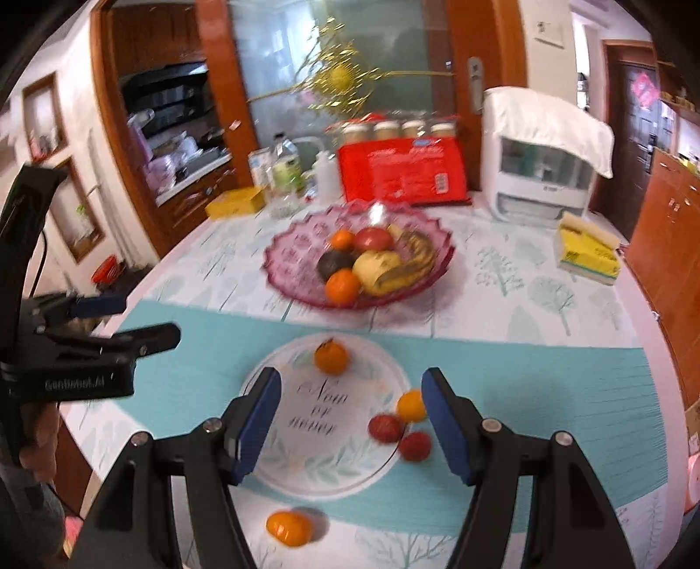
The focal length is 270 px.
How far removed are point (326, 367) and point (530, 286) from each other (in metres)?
0.339

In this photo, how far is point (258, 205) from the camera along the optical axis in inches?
27.25

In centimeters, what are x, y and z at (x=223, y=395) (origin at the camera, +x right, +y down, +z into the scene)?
(-16.2, 12.0, 29.8)

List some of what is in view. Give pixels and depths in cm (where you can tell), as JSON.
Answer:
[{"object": "pink glass bowl", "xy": [289, 262]}, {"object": "white plate", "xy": [306, 477], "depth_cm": 22.1}]

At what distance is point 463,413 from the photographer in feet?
0.269

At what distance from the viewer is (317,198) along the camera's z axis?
2.261 feet

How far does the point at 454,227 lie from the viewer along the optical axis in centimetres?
50.3

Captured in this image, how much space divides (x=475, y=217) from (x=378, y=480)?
1.761 feet

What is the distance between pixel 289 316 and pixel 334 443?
0.199 m

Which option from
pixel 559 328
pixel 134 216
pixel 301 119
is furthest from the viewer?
pixel 134 216

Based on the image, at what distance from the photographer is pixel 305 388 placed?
0.977ft

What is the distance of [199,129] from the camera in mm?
1731

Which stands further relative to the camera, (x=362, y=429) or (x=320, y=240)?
(x=320, y=240)

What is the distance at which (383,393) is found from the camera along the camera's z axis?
0.280 metres

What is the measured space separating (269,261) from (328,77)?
0.572 metres

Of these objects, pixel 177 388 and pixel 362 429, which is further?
pixel 177 388

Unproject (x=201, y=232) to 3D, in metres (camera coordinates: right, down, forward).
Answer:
(-0.433, -0.200, 0.672)

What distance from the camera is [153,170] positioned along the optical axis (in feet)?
3.564
